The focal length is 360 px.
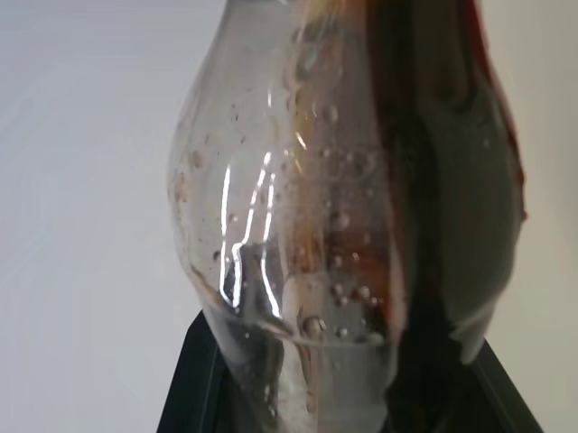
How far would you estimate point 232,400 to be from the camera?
0.062m

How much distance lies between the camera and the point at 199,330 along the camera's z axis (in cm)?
7.2

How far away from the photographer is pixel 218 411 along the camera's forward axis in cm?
6.0

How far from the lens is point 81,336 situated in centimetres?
29.5

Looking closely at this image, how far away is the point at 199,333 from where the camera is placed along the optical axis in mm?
71

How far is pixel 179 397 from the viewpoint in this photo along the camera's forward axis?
65 mm

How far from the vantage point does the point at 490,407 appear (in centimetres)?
6.5

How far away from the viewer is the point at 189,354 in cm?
6.8
